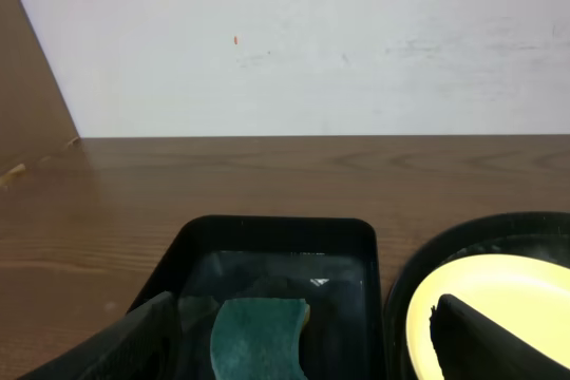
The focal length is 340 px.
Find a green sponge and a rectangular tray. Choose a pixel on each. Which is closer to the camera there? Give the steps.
Green sponge: at (259, 337), depth ~ 24.2 cm
Rectangular tray: at (272, 234), depth ~ 35.0 cm
Depths: 24.2 < 35.0
Closer to the camera: green sponge
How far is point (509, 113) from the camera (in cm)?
56.4
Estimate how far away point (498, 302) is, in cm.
28.5
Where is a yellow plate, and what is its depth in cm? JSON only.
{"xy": [515, 306], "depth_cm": 28.1}
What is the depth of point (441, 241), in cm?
33.8
